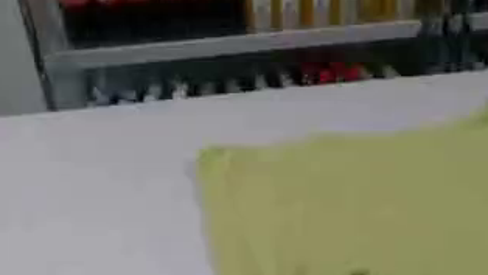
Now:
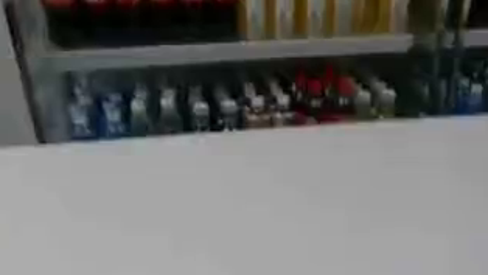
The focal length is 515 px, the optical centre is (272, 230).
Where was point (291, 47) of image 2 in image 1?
[298, 37]
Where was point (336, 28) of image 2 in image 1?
[342, 17]
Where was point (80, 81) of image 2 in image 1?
[97, 82]
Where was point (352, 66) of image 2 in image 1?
[362, 56]
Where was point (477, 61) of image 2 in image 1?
out of view
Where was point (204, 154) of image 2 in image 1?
[187, 115]
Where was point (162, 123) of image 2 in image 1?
hidden
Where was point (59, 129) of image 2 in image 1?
hidden
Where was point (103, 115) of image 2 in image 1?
hidden
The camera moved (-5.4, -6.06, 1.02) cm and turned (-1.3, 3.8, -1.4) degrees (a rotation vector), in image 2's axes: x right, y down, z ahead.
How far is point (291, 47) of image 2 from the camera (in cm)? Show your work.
Match in image 1: (298, 37)
Lens distortion: small
Without the rotation = (298, 37) rotated by (1.3, -3.8, 1.4) degrees = (269, 24)
Parallax in y = 24 - 47 = -23 px
Pixels from centre = 24 - 230 = -206 px
Depth = (focal length · move down - pixels from centre · move ahead) / parallax = (515 · (-6.06) - (-206) · 1.02) / (-23) = (-3120.9 - (-210.12)) / (-23) = -2910.78 / (-23) = 126.6 cm
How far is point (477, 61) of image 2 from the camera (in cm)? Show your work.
Match in image 1: out of view, so can't triangulate
Depth ≈ 146.8 cm
